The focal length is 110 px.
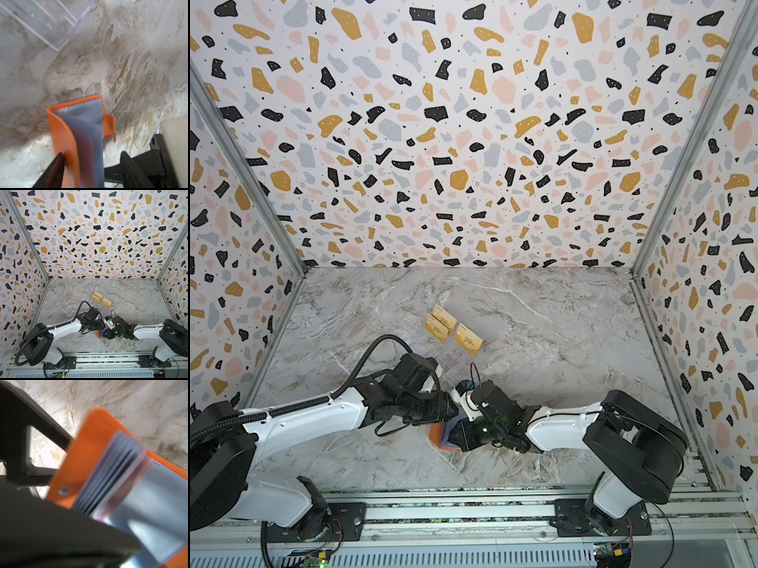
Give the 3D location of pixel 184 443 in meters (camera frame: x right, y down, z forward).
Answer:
(0.073, -0.023, 0.086)

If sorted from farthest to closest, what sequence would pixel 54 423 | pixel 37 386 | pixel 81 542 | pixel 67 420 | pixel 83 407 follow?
pixel 37 386 → pixel 67 420 → pixel 83 407 → pixel 54 423 → pixel 81 542

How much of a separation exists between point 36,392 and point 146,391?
1.086 feet

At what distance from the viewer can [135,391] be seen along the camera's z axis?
0.115 meters

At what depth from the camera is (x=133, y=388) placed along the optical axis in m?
0.117

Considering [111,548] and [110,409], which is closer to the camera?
[111,548]

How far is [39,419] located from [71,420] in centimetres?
13.4

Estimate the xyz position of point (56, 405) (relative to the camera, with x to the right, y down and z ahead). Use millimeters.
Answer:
(-81, -137, 225)

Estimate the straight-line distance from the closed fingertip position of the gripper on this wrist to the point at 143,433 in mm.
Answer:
103

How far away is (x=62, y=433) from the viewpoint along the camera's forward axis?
6.9 cm

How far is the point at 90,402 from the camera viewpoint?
159 mm

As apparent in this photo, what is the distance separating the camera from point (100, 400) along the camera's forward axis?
0.145 meters

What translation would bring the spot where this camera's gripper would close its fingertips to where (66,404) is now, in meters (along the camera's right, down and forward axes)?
(-0.052, -0.175, 0.106)

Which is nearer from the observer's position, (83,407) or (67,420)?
(83,407)

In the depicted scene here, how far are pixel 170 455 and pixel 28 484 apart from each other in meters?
0.120

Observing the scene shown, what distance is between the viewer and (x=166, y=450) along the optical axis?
93 millimetres

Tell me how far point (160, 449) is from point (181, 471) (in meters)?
0.024

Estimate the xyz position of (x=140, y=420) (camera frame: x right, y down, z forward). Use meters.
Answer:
(0.048, -0.052, 0.109)

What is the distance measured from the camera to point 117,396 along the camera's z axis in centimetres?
12.9

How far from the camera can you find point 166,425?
0.309 feet

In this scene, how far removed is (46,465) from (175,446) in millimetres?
224

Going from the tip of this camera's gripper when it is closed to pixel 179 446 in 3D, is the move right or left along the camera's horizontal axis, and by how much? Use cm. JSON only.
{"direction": "right", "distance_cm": 7.3}

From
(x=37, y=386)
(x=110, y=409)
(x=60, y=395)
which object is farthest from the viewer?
(x=37, y=386)

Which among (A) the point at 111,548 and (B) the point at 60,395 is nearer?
(A) the point at 111,548

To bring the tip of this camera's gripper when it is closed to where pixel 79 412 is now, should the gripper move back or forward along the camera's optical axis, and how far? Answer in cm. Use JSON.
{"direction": "forward", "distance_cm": 7.9}

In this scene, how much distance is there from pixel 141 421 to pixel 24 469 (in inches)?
4.56

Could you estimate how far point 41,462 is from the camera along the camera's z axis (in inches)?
9.82
